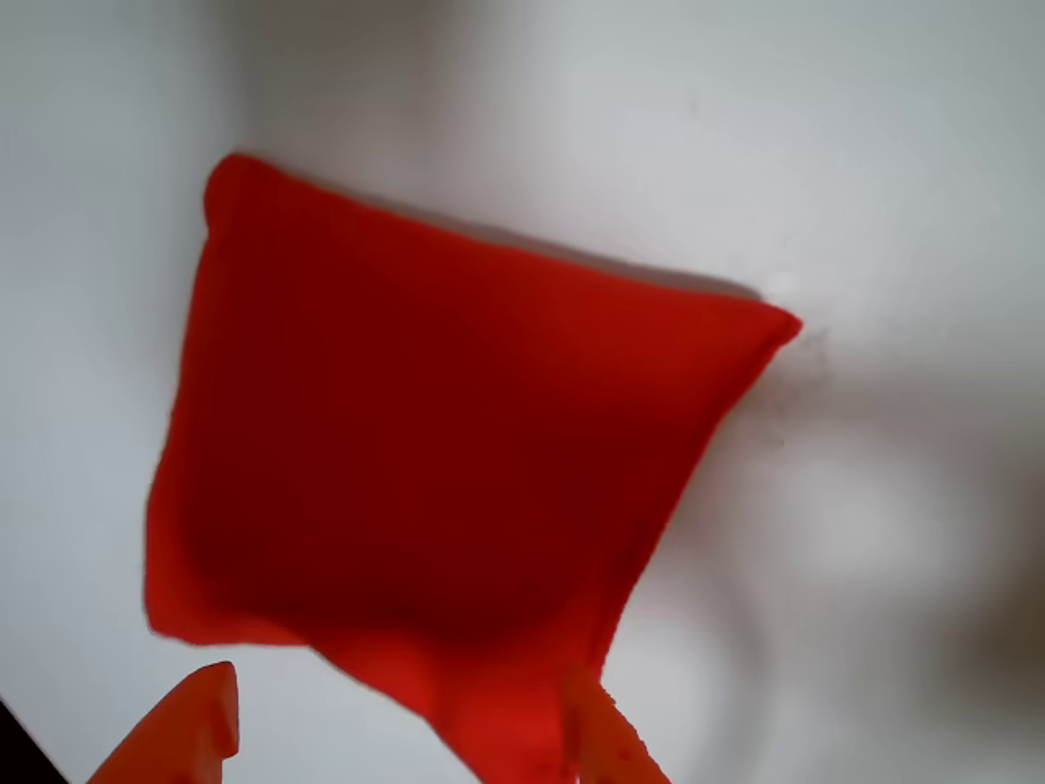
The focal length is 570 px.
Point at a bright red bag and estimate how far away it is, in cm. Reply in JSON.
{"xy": [436, 440], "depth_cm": 13.0}
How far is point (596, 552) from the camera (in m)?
0.131
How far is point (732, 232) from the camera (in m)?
0.119
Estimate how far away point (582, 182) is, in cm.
11.9
